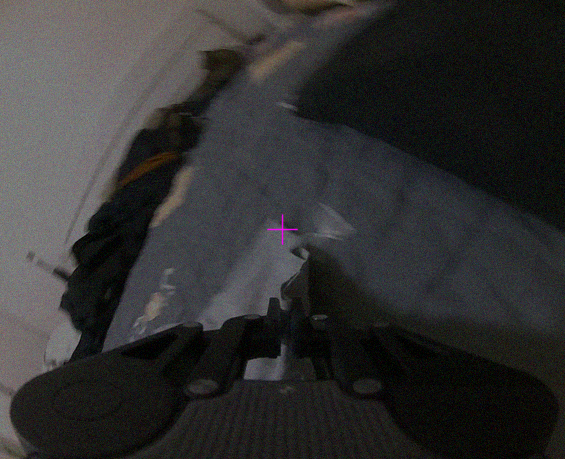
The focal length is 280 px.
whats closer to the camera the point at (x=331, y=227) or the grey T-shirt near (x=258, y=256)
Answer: the point at (x=331, y=227)
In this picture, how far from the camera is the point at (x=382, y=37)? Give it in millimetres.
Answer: around 198 mm
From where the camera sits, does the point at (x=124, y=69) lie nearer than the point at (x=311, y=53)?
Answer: no
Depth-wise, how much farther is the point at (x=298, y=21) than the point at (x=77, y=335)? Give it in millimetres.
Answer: around 203 mm
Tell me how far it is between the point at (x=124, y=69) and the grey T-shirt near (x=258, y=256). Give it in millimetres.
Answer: around 1668 mm
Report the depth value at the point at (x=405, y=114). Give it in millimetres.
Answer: around 172 mm
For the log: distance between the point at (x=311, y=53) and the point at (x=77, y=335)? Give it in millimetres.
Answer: around 1440 mm
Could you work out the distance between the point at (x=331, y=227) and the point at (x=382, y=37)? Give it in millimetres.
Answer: around 183 mm
